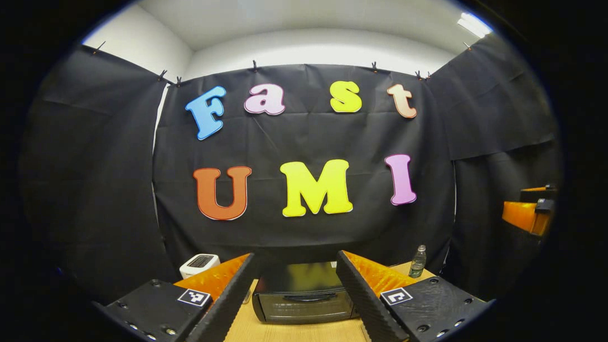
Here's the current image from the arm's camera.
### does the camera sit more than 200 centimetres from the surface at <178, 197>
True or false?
false

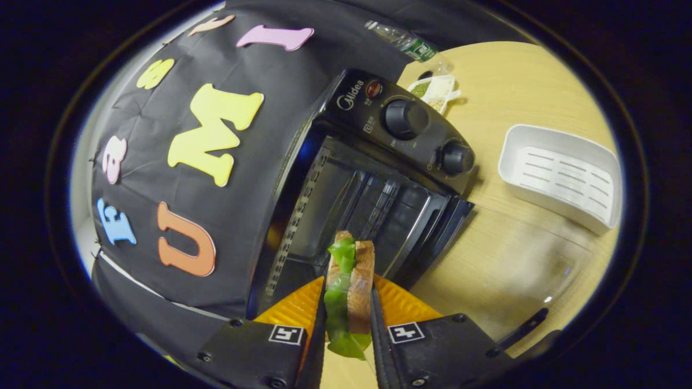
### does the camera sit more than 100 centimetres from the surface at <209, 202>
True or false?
false

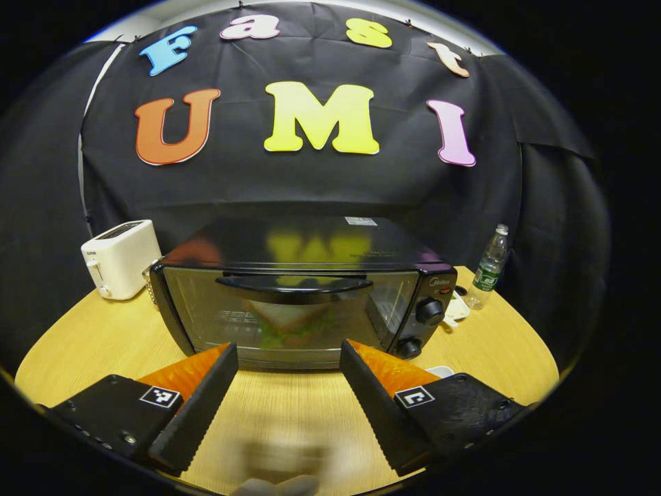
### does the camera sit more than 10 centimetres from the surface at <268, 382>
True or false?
true

